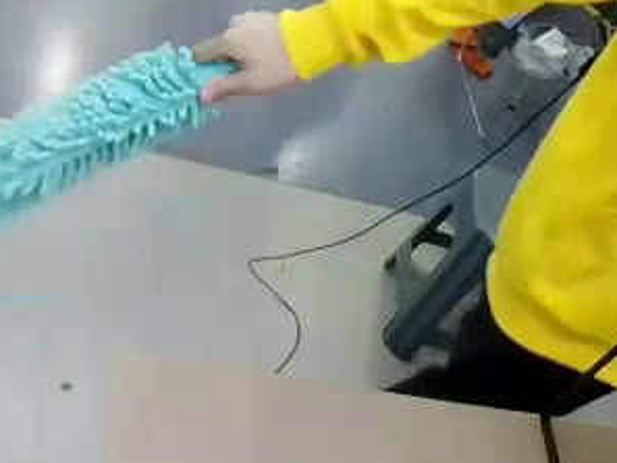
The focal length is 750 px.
**How much distance separates the camera from pixel [296, 156]?
[a] 3.01 m
[b] 2.11 m**
b

**distance camera pixel [223, 387]
[a] 0.60 m
[b] 0.29 m
[c] 0.14 m**
a

**How far does pixel [52, 210] sit from pixel [115, 414]?
[a] 1.28 m
[b] 0.60 m**
a

